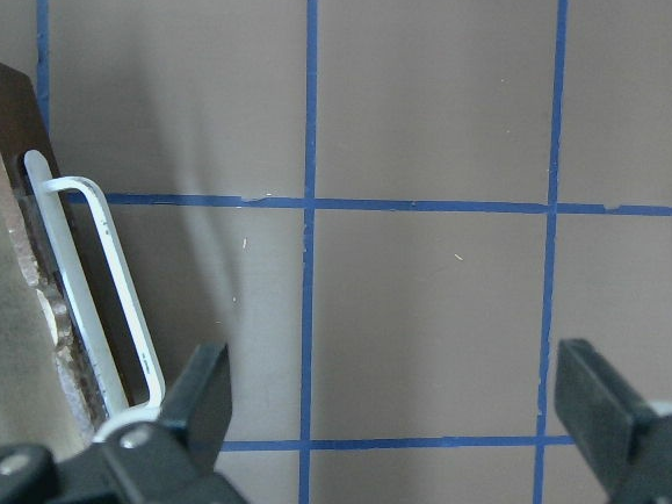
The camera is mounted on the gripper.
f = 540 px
Is the long white bar handle seen at (45, 187) beyond where the jaws end up after a 300mm advance along their pointing direction?
A. Yes
B. No
B
Before grasping, in my camera's picture, do I need to go up or down to point straight at the long white bar handle seen at (45, 187)?
A. up
B. down
A
For alignment with the long white bar handle seen at (45, 187), is a rightward move of the end effector required?
A. Yes
B. No
B
